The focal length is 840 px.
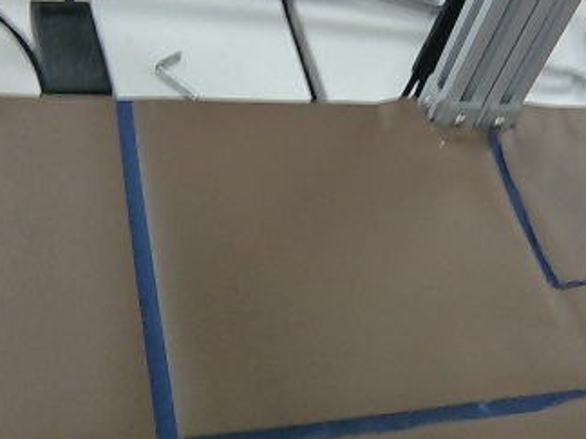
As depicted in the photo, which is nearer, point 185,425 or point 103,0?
point 185,425

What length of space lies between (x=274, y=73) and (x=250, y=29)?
5.5 centimetres

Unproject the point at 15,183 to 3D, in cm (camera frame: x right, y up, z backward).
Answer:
(-15.1, 2.0, -47.2)

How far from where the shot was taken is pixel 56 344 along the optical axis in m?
0.417

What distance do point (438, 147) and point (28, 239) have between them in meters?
0.269

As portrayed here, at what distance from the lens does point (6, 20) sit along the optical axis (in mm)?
638

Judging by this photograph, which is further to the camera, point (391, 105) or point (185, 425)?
point (391, 105)

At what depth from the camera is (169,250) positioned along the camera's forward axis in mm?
465

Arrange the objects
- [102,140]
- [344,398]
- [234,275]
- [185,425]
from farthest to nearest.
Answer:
[102,140] → [234,275] → [344,398] → [185,425]

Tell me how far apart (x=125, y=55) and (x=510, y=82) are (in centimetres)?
30.0

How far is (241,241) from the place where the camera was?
47.9 cm

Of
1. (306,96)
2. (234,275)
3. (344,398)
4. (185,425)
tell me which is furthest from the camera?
(306,96)

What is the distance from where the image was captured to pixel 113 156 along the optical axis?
498 millimetres

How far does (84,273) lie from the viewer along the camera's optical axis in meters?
0.445

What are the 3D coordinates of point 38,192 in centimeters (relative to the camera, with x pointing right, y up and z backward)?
(-13.9, 1.5, -47.2)

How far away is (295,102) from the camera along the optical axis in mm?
561

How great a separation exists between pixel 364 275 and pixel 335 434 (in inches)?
3.99

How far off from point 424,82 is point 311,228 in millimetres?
150

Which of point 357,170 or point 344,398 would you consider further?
point 357,170

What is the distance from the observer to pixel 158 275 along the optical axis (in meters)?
0.454

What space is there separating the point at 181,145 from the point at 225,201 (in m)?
0.049

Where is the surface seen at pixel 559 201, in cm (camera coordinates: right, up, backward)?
(18.1, 1.2, -55.7)

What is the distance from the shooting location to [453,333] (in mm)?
470
